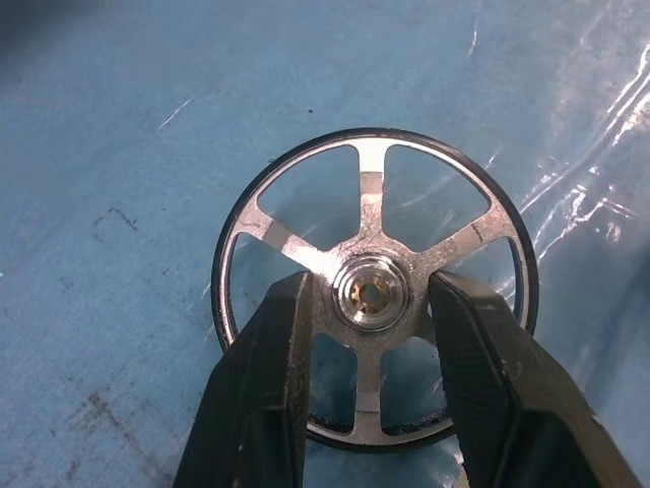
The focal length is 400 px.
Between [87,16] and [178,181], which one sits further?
[87,16]

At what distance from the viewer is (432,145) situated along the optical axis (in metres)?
0.097

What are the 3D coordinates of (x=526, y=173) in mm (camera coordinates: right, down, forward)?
(71, -26, 142)

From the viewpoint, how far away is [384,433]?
94 millimetres

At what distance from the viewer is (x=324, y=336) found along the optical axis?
0.122m

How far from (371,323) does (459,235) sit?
30 millimetres

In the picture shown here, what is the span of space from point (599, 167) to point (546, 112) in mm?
29

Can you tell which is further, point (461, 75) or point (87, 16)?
point (87, 16)

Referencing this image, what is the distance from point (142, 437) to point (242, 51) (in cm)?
16.3

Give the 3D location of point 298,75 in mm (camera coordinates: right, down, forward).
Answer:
(-13, -75, 174)

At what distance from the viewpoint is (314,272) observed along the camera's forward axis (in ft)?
0.317

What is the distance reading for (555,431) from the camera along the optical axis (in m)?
0.055

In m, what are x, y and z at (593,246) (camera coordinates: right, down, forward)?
(0.086, 0.000, 0.128)

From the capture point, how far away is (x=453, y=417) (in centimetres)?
7.8

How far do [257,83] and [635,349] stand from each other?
16.7 centimetres

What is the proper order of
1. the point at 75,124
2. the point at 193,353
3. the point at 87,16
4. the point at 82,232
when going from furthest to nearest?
the point at 87,16 > the point at 75,124 > the point at 82,232 > the point at 193,353

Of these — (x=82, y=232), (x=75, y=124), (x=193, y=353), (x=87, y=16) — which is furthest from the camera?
(x=87, y=16)

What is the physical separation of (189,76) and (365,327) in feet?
0.487

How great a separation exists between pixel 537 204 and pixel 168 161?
0.462ft

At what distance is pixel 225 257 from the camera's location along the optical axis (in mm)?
100

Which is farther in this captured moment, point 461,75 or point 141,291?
point 461,75

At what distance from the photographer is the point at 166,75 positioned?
0.184 metres

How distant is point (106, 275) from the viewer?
5.69 inches
